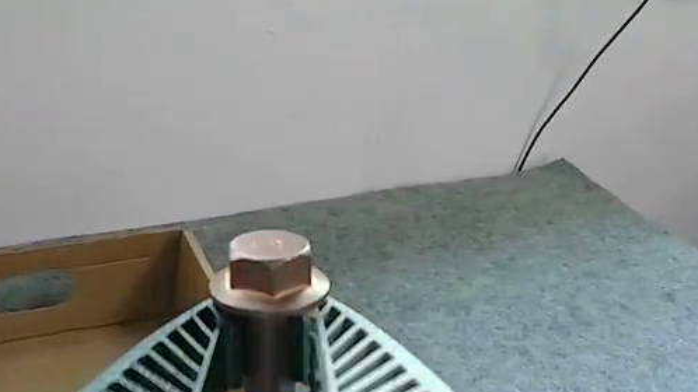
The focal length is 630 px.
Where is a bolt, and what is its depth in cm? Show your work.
Pixel: (271, 261)
Opposite edges: (230, 263), (310, 263)
Apparent size = 310 - 230 = 80 px
Actual size ≈ 1.4 cm
Distance from the camera = focal length × actual size / apparent size = 630 × 1.4 / 80 = 11.0 cm
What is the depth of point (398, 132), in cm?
58.3
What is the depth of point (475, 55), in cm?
57.9
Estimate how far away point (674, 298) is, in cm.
53.4
